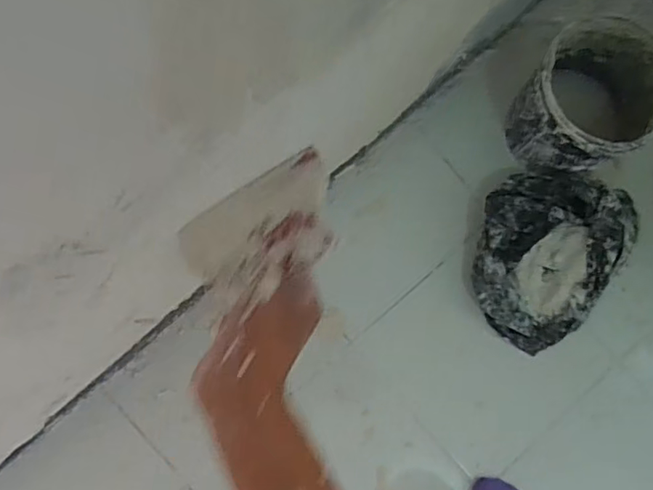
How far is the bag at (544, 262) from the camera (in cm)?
88.8
